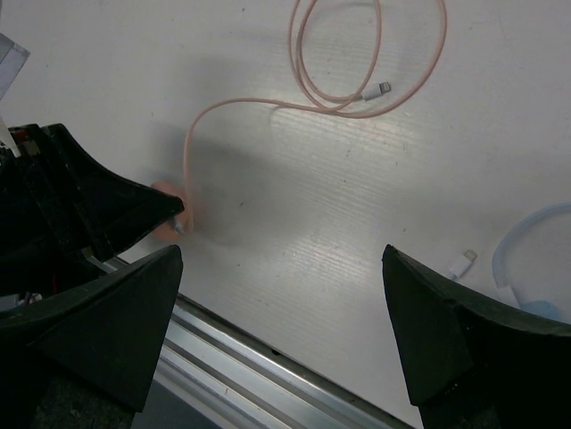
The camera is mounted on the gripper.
Depth estimate for point (292, 270), please. (Unit: inches) Round it.
Answer: ~12 inches
depth from camera for point (480, 96)
(Unit: inches) Round it.
Answer: ~9 inches
Tell me which of point (337, 370) and point (512, 120) sits nearer to the lens.
Answer: point (512, 120)
